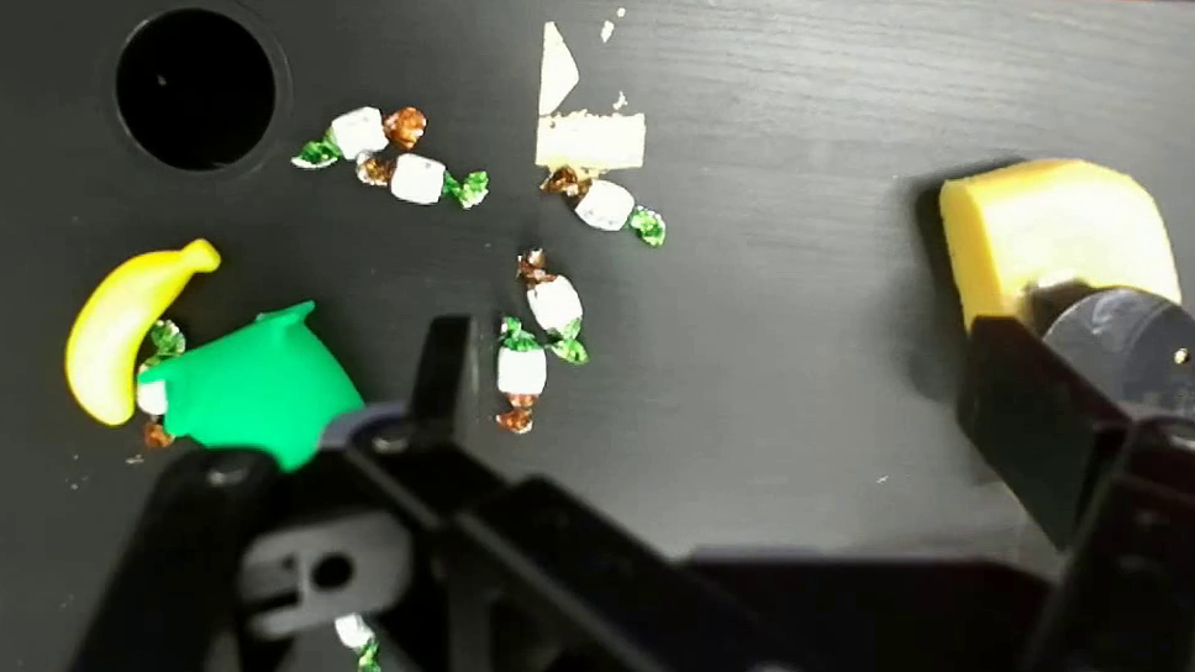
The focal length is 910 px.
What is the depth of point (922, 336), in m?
0.438
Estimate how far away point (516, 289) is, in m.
0.433
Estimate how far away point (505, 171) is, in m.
0.424
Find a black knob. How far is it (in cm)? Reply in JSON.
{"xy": [1130, 348], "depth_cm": 35.3}
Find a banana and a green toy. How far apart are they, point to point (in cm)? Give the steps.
Banana: pixel (121, 336), depth ≈ 41.3 cm
Green toy: pixel (252, 393), depth ≈ 38.0 cm
Offset in the image plane ≈ 7.3 cm
Depth offset = 41.3 − 38.0 = 3.3 cm
Straight-line distance = √(offset in the image plane² + depth offset²) = √(7.3² + 3.3²) = 8.0 cm
